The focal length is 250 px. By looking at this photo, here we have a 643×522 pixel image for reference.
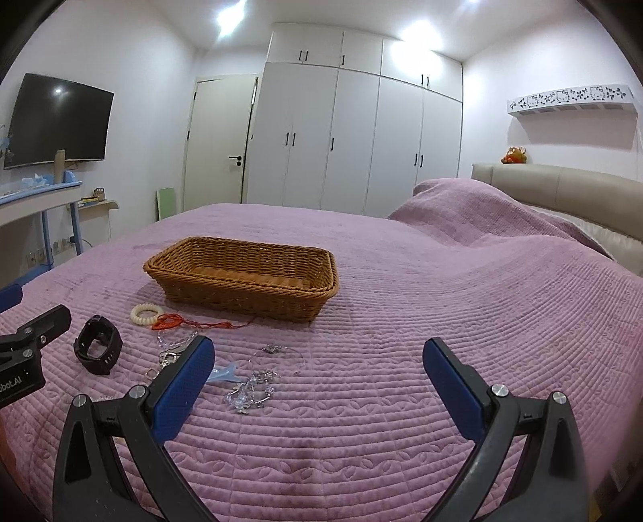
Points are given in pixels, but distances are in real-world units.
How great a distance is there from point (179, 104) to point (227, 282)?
9.888 ft

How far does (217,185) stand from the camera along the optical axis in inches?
105.26

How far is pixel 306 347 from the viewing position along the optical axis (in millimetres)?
293

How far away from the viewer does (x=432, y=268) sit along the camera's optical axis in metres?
0.67

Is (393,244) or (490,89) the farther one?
(490,89)

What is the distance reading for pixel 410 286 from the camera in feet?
1.73

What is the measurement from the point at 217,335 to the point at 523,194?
5.643ft

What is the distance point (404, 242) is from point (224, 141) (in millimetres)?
2537

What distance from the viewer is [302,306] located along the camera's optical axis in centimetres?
31.9

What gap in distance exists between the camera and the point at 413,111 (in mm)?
1965

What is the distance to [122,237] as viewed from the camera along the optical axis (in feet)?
1.97

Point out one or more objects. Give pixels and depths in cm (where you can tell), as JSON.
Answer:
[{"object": "brown wicker basket", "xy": [245, 273], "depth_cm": 45.2}, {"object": "bedspread", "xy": [442, 305], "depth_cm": 43.2}, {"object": "beige headboard", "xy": [563, 181]}, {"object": "black watch", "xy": [99, 349]}, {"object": "red cord necklace", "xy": [177, 321]}, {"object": "cream coil bracelet", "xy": [146, 313]}]

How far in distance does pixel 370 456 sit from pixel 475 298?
1.362 feet

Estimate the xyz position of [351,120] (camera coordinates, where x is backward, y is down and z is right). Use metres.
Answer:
(-2.002, -1.369, 0.292)

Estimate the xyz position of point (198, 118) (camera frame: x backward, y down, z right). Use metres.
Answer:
(-2.362, -1.837, -1.502)

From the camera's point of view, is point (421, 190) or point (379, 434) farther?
point (421, 190)

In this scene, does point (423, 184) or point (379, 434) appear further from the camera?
point (423, 184)

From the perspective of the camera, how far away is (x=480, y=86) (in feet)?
5.08
